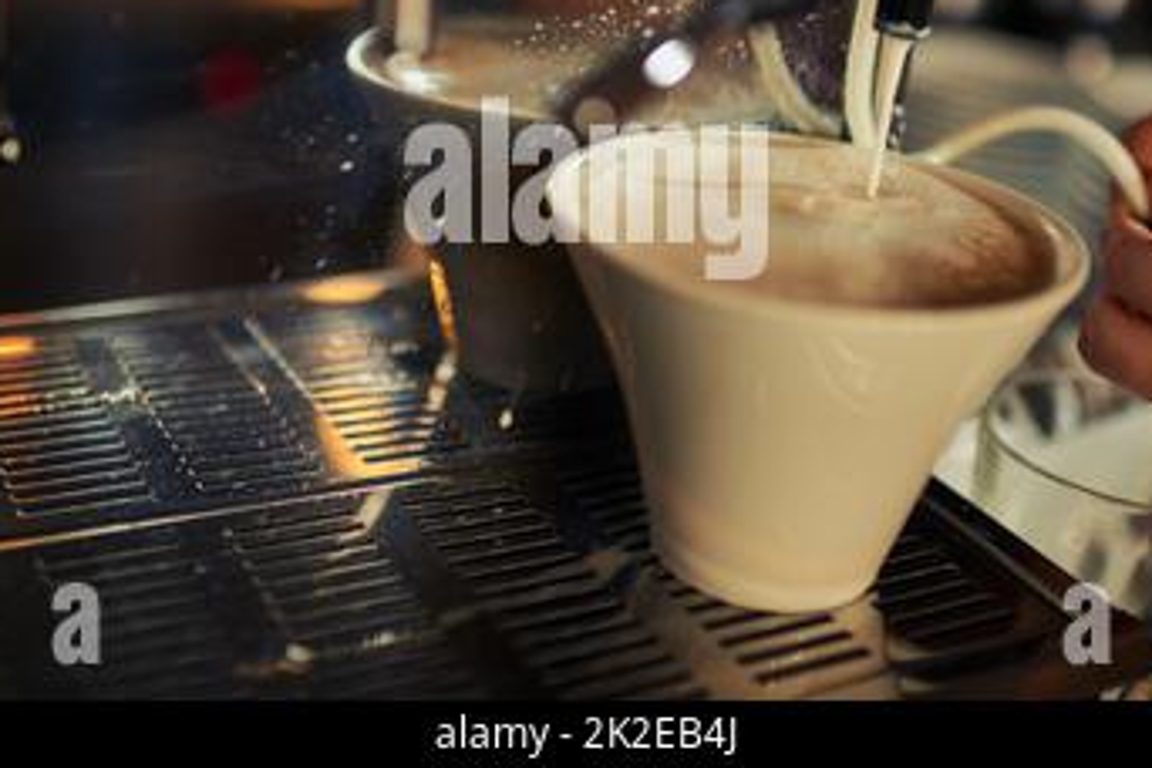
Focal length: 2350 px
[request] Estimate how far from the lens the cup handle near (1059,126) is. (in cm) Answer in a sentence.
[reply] The cup handle near (1059,126) has a depth from the camera of 48.8 cm.
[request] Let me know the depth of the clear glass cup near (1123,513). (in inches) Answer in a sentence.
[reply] Relative to the camera, the clear glass cup near (1123,513) sits at a depth of 20.5 in.
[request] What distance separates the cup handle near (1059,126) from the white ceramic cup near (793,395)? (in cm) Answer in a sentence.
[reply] The straight-line distance between the cup handle near (1059,126) and the white ceramic cup near (793,395) is 8.9 cm.
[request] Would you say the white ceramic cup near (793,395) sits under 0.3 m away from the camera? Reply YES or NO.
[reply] NO.
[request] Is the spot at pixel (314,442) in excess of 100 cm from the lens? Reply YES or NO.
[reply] NO.
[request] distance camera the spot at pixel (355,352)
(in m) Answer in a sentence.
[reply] Measured from the camera, the spot at pixel (355,352) is 0.564 m away.
